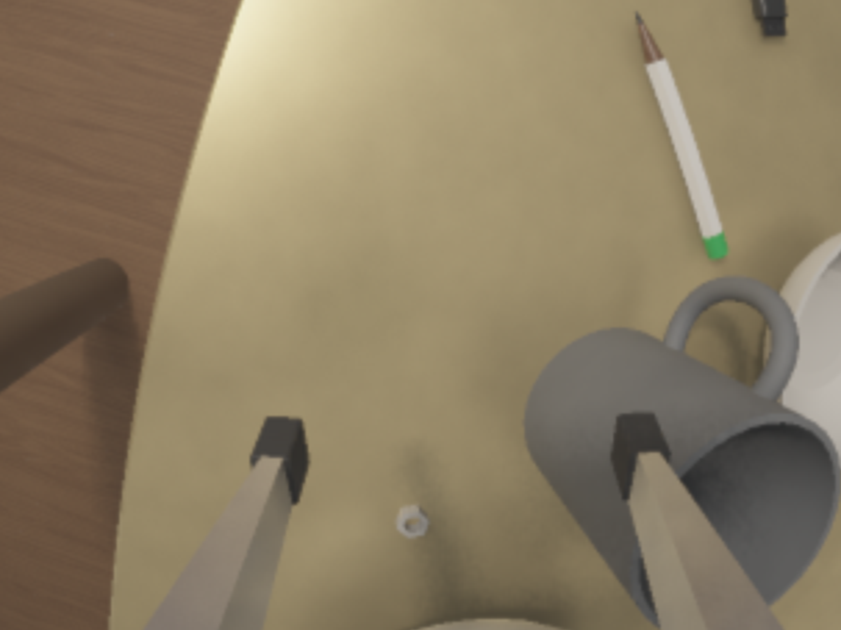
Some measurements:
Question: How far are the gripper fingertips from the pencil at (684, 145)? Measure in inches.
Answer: It's 7.0 inches.

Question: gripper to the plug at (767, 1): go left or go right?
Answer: That's right.

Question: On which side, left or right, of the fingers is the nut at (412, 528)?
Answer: It's left for the nut at (412, 528).

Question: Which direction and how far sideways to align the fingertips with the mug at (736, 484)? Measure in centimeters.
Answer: Estimate: 11.6 centimeters right.

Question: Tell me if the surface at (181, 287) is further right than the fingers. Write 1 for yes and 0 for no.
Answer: 0

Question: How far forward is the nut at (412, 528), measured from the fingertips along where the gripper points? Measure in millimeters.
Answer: Looks like 84 millimeters.

